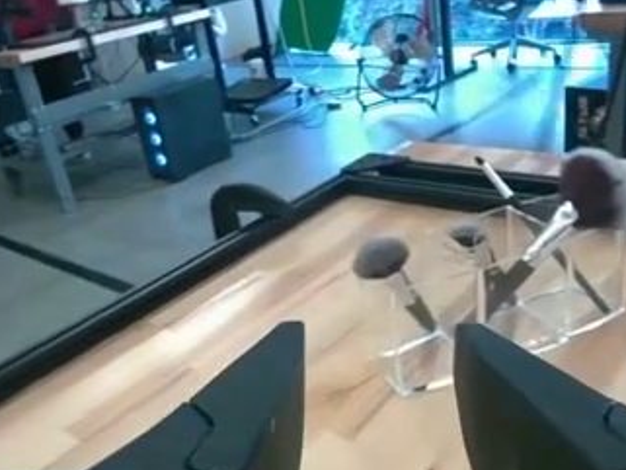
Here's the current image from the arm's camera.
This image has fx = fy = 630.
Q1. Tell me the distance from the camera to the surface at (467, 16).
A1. 4.66 m

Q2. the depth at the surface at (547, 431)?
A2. 0.07 m

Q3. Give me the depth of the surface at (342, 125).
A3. 4.12 m

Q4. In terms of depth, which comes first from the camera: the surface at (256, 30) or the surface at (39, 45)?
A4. the surface at (39, 45)

